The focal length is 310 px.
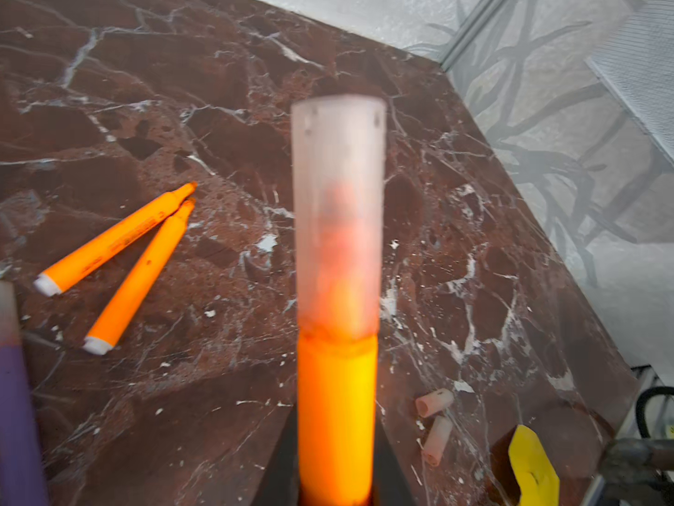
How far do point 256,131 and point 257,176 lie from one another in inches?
2.35

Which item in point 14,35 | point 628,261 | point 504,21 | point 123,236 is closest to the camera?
point 123,236

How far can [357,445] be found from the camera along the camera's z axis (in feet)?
0.196

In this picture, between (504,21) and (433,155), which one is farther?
(504,21)

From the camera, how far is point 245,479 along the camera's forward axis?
0.665ft

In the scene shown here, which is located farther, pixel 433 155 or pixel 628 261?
pixel 628 261

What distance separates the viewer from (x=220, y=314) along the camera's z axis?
0.238m

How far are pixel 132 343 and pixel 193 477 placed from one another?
0.086 metres

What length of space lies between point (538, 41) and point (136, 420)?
84.4 centimetres

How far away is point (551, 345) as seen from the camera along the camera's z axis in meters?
0.442

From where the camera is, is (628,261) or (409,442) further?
(628,261)

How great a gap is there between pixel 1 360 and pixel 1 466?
0.046 meters

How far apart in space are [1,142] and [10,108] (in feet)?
0.100

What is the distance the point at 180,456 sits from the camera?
19.2cm

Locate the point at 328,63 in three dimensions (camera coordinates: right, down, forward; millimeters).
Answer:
(-13, -272, 470)

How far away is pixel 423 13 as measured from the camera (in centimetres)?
63.8

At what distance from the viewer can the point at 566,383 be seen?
422 mm

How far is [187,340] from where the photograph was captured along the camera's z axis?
219 mm

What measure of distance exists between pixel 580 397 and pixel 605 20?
59.9cm

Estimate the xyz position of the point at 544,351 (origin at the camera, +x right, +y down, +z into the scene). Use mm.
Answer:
(281, 124, 428)

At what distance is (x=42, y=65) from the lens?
9.81 inches

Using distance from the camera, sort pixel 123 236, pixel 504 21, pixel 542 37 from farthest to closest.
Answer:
1. pixel 504 21
2. pixel 542 37
3. pixel 123 236

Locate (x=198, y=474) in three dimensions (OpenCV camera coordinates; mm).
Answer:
(-84, 125, 192)
